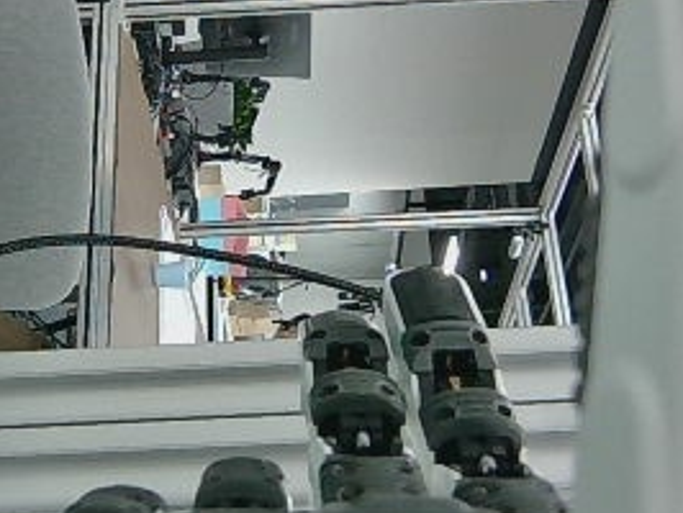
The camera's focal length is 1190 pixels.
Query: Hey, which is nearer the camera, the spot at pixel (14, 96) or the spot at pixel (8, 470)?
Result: the spot at pixel (8, 470)
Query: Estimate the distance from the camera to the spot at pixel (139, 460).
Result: 17.4 in
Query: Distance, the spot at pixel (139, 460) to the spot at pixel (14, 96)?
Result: 44.2 in
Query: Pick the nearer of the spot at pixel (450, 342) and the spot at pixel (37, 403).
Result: the spot at pixel (450, 342)
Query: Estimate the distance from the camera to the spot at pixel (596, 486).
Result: 2.9 in
